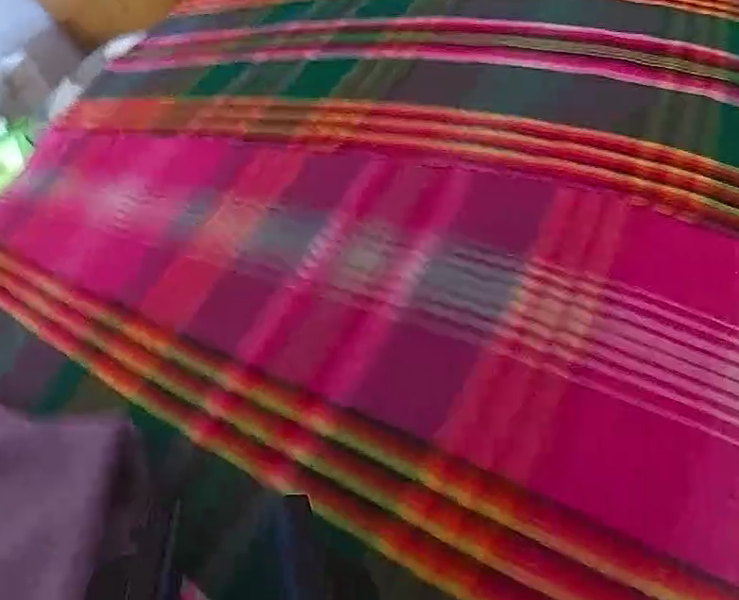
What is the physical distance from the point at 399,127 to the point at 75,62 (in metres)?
1.629

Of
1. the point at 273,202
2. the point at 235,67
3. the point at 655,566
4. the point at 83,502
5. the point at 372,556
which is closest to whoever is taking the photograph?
the point at 655,566

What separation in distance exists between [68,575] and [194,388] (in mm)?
76

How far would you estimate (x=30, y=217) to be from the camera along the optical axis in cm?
31.4

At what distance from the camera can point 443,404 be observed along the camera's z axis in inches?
6.24

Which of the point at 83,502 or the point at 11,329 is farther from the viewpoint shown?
the point at 11,329

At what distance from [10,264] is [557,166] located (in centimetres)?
29.0

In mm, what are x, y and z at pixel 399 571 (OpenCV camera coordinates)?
(10, 66, 134)

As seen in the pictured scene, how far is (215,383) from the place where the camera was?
18.9 centimetres

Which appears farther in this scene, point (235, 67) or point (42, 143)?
point (42, 143)

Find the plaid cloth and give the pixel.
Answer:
[566, 279]

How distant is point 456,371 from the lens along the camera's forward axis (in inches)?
6.43

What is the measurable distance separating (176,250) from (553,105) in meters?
0.168

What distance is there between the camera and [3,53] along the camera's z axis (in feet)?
4.221

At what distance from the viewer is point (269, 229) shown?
22.5cm

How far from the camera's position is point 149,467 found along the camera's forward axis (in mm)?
176

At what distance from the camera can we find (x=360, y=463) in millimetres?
156

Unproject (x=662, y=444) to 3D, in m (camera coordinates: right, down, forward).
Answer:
(0.076, 0.033, 0.131)
